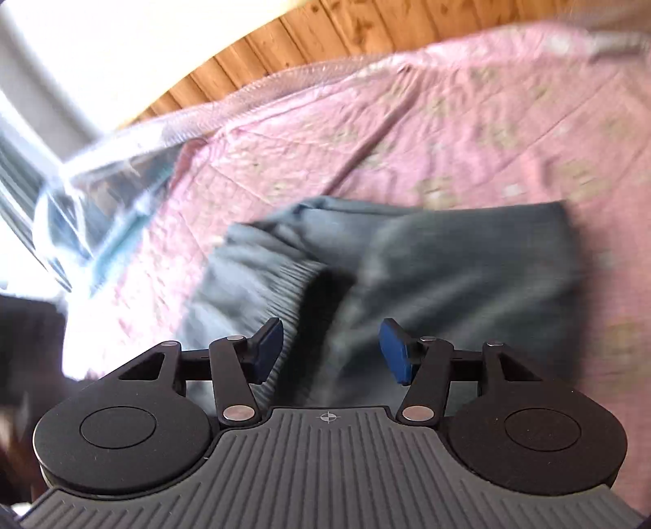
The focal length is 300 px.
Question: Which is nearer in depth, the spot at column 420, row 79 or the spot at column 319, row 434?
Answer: the spot at column 319, row 434

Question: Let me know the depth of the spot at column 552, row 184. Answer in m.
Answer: 0.265 metres

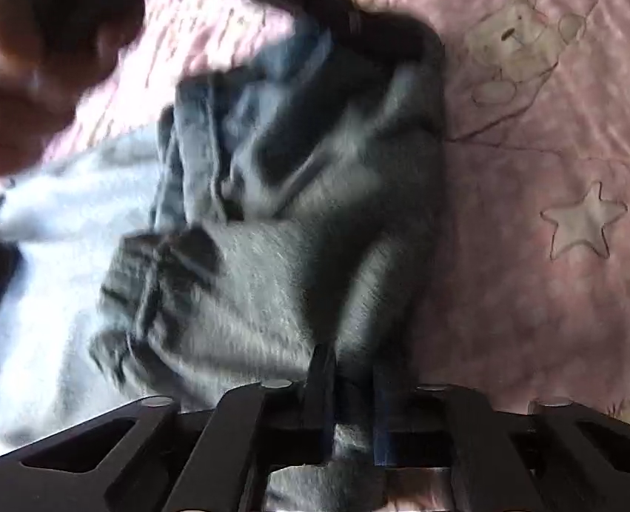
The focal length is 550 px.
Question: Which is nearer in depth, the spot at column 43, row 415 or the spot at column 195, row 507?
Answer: the spot at column 195, row 507

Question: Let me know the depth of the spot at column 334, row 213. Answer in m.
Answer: 0.166 metres

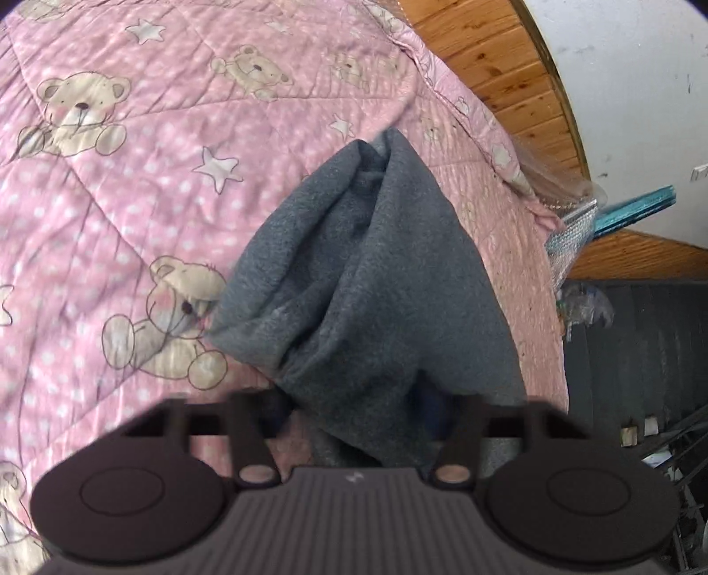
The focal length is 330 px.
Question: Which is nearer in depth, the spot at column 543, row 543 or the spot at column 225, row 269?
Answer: the spot at column 543, row 543

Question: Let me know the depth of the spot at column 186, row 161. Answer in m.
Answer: 0.141 metres

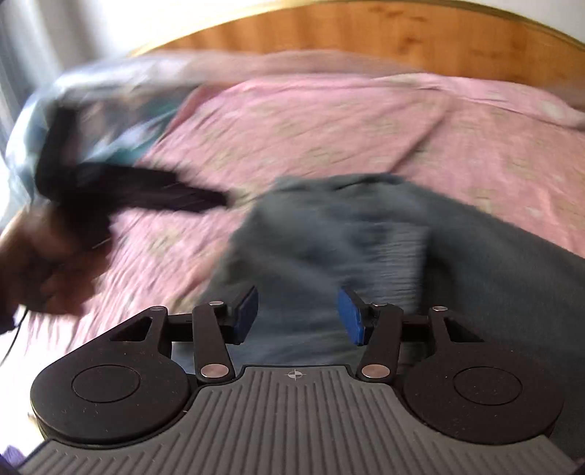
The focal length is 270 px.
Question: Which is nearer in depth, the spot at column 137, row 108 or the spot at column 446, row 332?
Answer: the spot at column 446, row 332

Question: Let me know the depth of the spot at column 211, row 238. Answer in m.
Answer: 0.349 metres

